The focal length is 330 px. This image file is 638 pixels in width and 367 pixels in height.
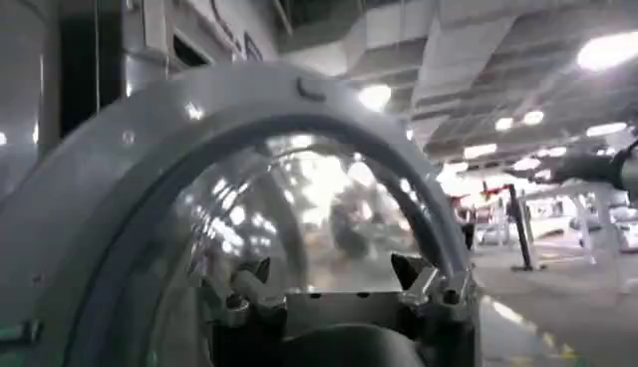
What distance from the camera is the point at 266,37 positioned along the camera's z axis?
4.424 meters

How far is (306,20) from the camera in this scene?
5.125m

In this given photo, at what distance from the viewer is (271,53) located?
462.1 centimetres
